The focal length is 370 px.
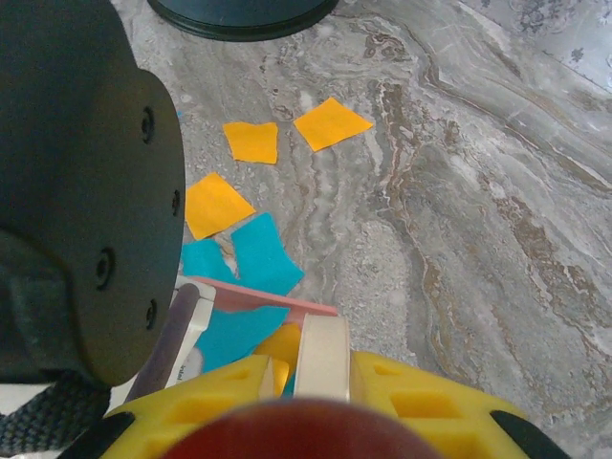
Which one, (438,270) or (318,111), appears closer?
(438,270)

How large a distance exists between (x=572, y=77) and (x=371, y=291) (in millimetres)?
328

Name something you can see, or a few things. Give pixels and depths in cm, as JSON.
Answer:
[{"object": "paper scraps", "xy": [251, 142], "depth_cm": 33.0}, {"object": "brush", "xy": [320, 359], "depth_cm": 8.6}]

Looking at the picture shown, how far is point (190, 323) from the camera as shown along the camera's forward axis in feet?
0.440

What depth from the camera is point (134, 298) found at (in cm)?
6.2

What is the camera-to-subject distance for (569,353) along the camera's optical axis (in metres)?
0.256

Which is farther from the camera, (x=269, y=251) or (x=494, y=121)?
(x=494, y=121)

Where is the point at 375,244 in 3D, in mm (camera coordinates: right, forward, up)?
(53, 289, -11)

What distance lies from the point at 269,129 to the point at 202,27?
0.489 feet

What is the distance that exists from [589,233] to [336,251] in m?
0.209

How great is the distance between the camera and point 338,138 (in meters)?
0.335

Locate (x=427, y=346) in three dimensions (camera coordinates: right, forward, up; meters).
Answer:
(0.083, 0.255, -0.080)

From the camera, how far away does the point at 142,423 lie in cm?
6.2

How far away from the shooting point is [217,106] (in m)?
0.348

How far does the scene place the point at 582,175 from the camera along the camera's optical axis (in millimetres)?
328

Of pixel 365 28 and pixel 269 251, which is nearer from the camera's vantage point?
pixel 269 251

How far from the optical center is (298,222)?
29.5 centimetres

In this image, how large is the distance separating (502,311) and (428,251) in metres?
0.066
